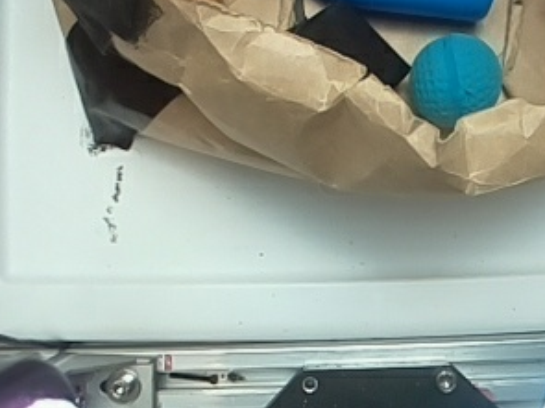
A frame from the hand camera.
Report the depth value at the teal textured ball located at (453, 78). Measure in centimeters. Answer in JSON.

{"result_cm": 26}

Report the depth value at the white desk located at (383, 244). Measure in centimeters. Answer in JSON.

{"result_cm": 28}

How far into the scene is point (531, 396), counting from the camera, in centimeters? Answer in JSON.

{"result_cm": 28}

What's the depth of point (183, 189) in this frame, in centimeters? Answer in JSON.

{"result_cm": 29}

